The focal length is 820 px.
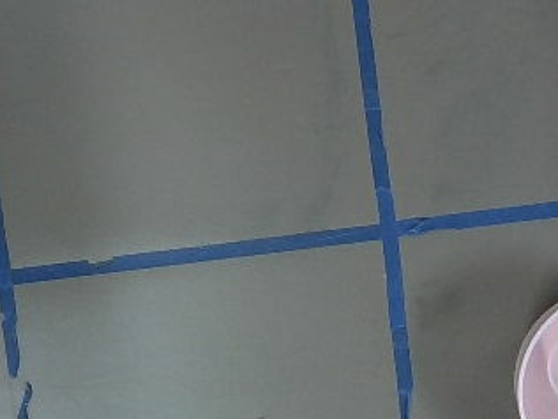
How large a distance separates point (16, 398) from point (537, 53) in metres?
0.39

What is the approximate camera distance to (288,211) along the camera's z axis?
0.51 meters

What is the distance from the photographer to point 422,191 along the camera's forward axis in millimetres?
507

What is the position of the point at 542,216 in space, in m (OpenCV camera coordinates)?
(0.163, 0.004, 0.508)

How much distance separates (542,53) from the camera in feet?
1.64

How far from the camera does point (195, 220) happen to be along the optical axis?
50.8 cm

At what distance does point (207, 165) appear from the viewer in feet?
1.66

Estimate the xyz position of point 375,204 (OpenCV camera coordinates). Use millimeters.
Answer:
(59, -3, 507)

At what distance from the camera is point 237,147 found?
0.51m

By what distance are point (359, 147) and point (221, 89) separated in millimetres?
92

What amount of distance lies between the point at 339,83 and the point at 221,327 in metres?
0.17

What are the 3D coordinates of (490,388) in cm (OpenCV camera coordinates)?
(13.2, 11.2, 51.6)

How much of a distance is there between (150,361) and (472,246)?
0.21 m

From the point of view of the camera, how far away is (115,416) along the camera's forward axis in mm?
516

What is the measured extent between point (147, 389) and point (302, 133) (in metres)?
0.19

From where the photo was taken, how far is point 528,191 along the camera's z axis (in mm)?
507

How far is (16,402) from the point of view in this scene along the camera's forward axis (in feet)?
1.69
